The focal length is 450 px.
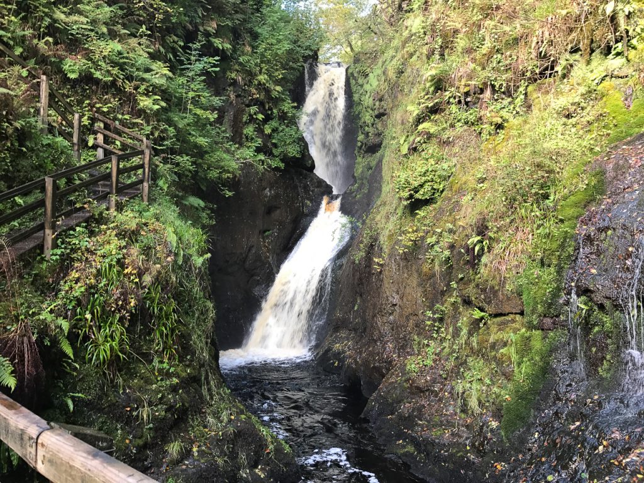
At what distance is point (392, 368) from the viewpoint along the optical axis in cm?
938

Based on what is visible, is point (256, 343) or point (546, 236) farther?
point (256, 343)

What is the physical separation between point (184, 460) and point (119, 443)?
863mm

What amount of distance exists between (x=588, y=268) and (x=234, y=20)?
15622 millimetres

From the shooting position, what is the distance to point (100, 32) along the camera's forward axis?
1174 centimetres

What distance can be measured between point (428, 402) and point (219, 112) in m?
12.3

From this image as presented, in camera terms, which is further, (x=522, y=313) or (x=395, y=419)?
(x=395, y=419)

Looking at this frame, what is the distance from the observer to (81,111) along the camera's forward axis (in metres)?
10.9

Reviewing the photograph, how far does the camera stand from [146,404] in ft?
19.3

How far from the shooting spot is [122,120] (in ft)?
38.0

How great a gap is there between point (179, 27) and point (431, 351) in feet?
42.2

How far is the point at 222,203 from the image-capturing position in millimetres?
15656

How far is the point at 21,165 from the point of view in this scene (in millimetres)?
6504

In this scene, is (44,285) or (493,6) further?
(493,6)

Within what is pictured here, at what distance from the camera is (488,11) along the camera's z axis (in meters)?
10.3

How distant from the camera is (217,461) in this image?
237 inches

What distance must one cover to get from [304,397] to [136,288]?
5467 mm

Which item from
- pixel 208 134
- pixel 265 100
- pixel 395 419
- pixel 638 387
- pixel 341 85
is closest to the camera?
pixel 638 387

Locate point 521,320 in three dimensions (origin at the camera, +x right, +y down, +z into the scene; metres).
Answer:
(3.03, 1.20, 6.87)

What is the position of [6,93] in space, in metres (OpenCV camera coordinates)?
(-4.36, -2.05, 6.26)

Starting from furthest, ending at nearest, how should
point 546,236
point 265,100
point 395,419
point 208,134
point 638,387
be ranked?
point 265,100 → point 208,134 → point 395,419 → point 546,236 → point 638,387

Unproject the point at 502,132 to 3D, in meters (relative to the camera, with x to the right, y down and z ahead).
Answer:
(3.60, -2.17, 9.02)

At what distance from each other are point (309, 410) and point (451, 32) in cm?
953
